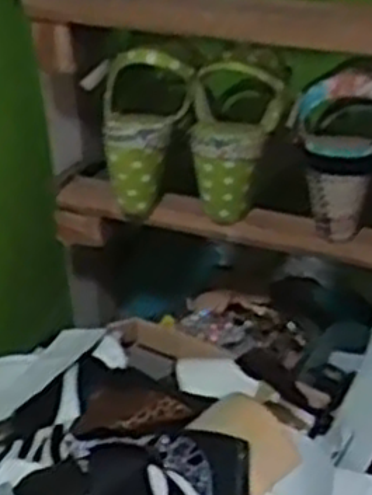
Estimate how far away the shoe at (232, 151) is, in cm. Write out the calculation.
Edges: (266, 69), (210, 218)
True size across the view ≈ 13.8 cm
Size in the image = sqrt((266 - 210)^2 + (218 - 69)^2) = 159 px
Focal length ≈ 950 px
Depth = focal length * true size / size in the image = 950 * 13.8 / 159 = 82.5 cm
